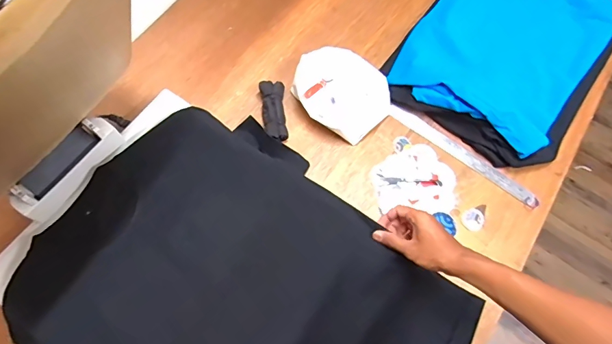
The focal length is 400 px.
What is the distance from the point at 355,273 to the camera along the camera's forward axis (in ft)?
2.049

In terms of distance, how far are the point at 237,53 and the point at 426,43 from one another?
1.316 ft

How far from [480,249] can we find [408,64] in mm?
388

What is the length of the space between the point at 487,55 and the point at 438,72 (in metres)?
0.155

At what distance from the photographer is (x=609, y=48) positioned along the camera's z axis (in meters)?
0.871

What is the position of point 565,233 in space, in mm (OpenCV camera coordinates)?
(1022, 241, 1572)

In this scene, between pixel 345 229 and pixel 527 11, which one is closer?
pixel 345 229

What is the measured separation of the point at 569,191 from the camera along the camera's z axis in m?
1.630

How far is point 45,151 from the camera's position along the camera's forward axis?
620 millimetres

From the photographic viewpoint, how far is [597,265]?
5.041ft

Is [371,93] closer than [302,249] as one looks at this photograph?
No

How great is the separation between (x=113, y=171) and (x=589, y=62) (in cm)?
96.8

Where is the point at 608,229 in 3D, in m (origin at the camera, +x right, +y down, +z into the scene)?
(1.197, 0.226, 1.583)

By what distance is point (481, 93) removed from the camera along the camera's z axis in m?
0.771

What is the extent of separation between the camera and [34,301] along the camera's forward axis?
0.588 metres

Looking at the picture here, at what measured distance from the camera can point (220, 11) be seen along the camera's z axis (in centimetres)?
90.3

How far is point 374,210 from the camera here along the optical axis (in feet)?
2.454

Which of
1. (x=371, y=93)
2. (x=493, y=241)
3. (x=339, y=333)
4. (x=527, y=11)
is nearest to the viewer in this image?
(x=339, y=333)

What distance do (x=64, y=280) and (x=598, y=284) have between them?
175.0 centimetres

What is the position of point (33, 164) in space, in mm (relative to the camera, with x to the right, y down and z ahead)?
(-419, -11, 615)

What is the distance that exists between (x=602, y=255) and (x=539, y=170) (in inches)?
42.50

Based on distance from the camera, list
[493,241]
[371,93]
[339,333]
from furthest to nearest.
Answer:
1. [371,93]
2. [493,241]
3. [339,333]

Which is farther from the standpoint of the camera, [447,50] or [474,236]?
[447,50]
